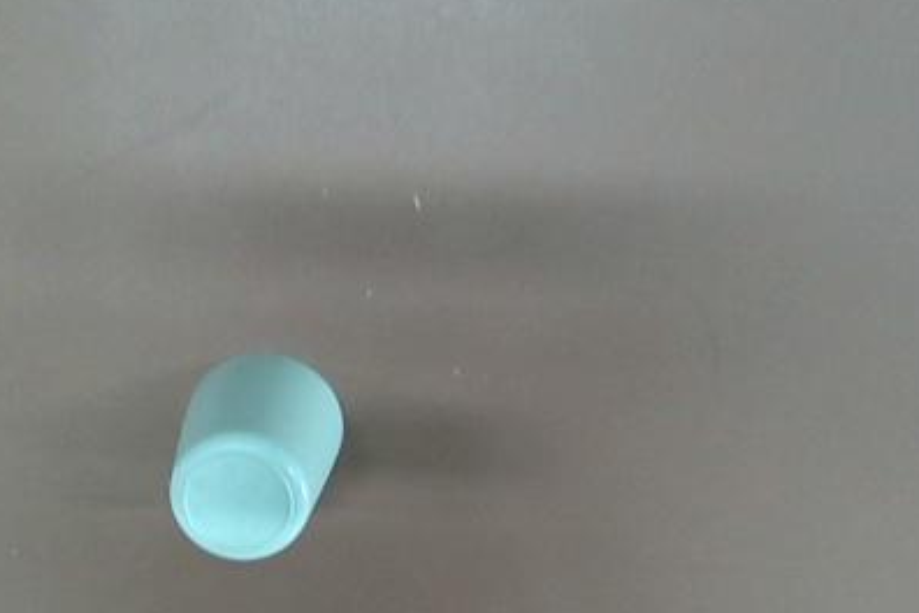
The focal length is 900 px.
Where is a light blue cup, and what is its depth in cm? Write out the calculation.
Pixel: (261, 428)
Edge pixels: (182, 432), (325, 480)
Size in the image = sqrt((325 - 182)^2 + (480 - 432)^2) = 151 px
Physical size ≈ 6.2 cm
Distance = focal length * physical size / size in the image = 900 * 6.2 / 151 = 37.0 cm
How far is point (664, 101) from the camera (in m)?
0.378
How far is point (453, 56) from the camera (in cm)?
37.3
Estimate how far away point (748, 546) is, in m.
0.457
